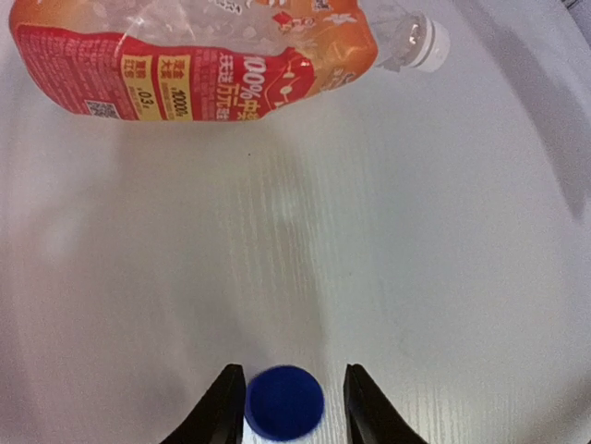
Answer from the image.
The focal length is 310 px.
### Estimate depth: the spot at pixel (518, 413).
around 15.3 cm

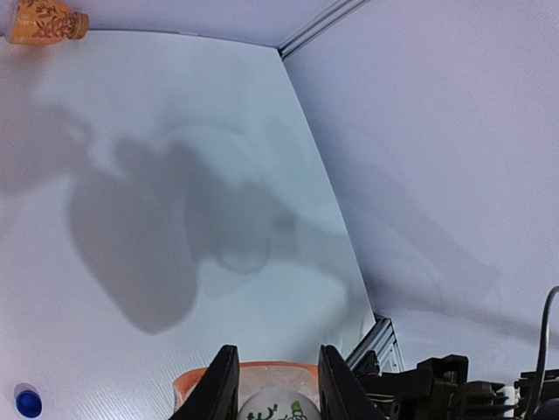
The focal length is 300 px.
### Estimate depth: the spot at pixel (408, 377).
around 15.5 cm

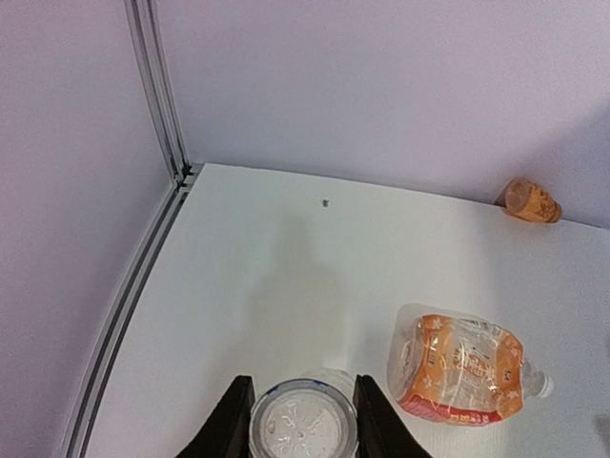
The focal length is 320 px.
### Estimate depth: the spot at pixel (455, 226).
around 47.3 cm

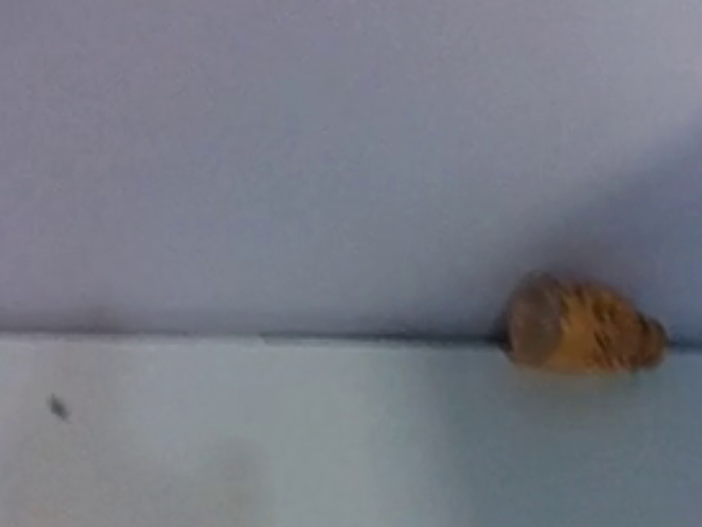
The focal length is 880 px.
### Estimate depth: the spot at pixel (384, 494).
around 53.4 cm

